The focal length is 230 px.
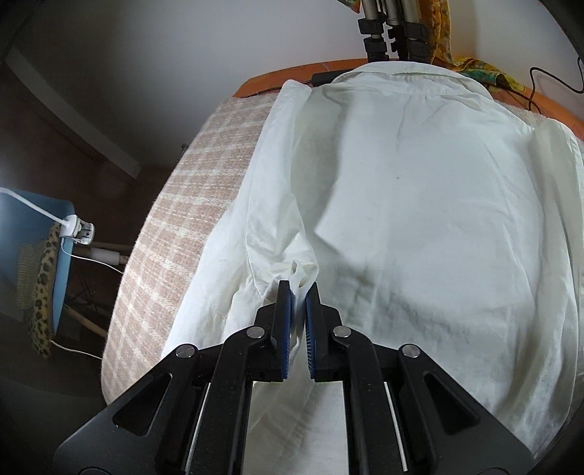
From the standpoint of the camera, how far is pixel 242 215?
0.551ft

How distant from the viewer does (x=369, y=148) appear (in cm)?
15.8

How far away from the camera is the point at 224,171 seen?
238mm

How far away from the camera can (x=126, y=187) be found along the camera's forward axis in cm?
110.9

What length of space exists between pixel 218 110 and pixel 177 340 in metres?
0.35

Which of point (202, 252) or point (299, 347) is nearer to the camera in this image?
point (299, 347)

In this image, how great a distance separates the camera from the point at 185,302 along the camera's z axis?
17.1 cm

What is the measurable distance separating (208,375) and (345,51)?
1.250 feet

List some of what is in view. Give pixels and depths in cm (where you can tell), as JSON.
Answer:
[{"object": "blue chair", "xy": [23, 220]}, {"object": "shirt", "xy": [419, 204], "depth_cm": 12.7}, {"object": "collar", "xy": [401, 78], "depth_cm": 17.3}]

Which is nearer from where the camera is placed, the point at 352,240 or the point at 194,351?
the point at 194,351

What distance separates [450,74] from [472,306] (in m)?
0.22

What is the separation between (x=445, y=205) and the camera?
119 millimetres

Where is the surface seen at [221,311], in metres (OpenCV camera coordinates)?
(-0.050, 0.056, 0.143)

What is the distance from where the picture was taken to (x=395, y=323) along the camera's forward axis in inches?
4.22

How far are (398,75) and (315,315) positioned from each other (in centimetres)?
23.9

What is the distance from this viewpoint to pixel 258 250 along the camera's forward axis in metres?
0.14

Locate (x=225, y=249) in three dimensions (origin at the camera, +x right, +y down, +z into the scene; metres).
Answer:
(-0.052, 0.014, 0.165)

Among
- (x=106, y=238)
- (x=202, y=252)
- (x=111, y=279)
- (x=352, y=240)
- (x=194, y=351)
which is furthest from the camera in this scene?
(x=106, y=238)
